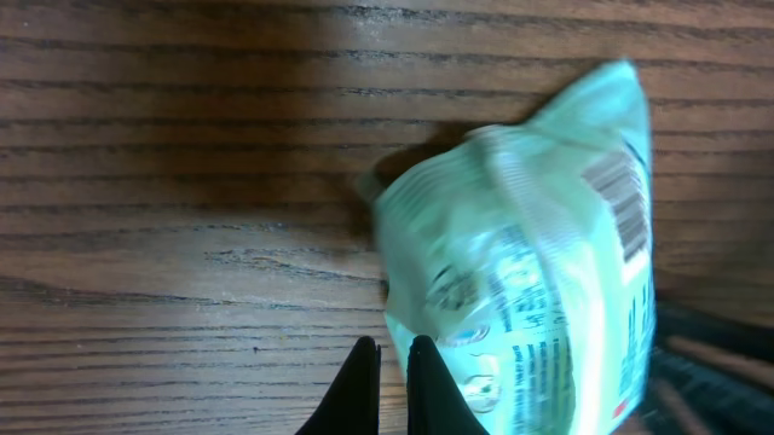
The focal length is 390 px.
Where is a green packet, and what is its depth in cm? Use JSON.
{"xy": [514, 237], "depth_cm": 8.2}
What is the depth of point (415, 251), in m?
0.089
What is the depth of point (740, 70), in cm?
11.7
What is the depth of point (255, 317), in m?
0.113
